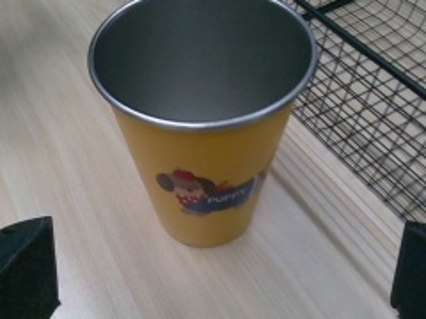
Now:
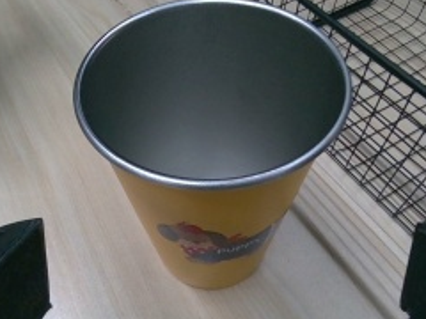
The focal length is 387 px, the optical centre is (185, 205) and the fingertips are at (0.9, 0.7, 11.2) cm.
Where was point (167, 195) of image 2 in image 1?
[165, 140]
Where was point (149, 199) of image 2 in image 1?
[149, 146]
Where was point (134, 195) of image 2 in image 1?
[136, 146]
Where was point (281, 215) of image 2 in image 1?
[264, 167]
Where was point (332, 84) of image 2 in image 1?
[301, 51]
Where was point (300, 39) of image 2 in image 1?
[277, 16]
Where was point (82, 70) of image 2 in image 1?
[96, 38]
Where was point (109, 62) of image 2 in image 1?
[118, 32]
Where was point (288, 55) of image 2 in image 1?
[267, 31]
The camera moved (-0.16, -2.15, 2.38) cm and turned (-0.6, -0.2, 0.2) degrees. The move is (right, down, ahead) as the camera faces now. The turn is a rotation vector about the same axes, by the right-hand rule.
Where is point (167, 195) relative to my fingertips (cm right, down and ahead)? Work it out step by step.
Same point in image 1: (165, 140)
Lens distortion: small
Without the rotation = (165, 140) rotated by (0.6, 0.2, -0.2) degrees = (166, 136)
Disparity in y = 136 - 195 = -59 px
Pixels from centre = 136 - 205 = -69 px
Depth = (focal length * move down - pixels from centre * move ahead) / disparity = (387 * (-2.15) - (-69) * 2.38) / (-59) = (-832.05 - (-164.22)) / (-59) = -667.83 / (-59) = 11.3 cm
Right of the camera = (x - centre x) * depth / focal length = (167 - 185) * 11.3 / 387 = -0.5 cm
Down from the camera = (y - centre y) * depth / focal length = (195 - 205) * 11.3 / 387 = -0.3 cm
Offset = (right, down, depth) - fingertips = (-0.5, -0.3, 11.3) - (0.9, 0.7, 11.2) = (-1.4, -1.0, 0.1) cm
Would closing now pinch that exact spot? yes
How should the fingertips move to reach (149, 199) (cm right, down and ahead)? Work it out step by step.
Same point in image 1: (149, 146)
Lens distortion: small
Without the rotation = (149, 146) rotated by (0.6, 0.2, -0.2) degrees = (150, 142)
Disparity in y = 142 - 199 = -57 px
Pixels from centre = 142 - 205 = -63 px
Depth = (focal length * move down - pixels from centre * move ahead) / disparity = (387 * (-2.15) - (-63) * 2.38) / (-57) = (-832.05 - (-149.94)) / (-57) = -682.11 / (-57) = 12.0 cm
Right of the camera = (x - centre x) * depth / focal length = (149 - 185) * 12.0 / 387 = -1.1 cm
Down from the camera = (y - centre y) * depth / focal length = (199 - 205) * 12.0 / 387 = -0.2 cm
Offset = (right, down, depth) - fingertips = (-1.1, -0.2, 12.0) - (0.9, 0.7, 11.2) = (-2.0, -0.9, 0.8) cm
Would closing now pinch that exact spot? maybe
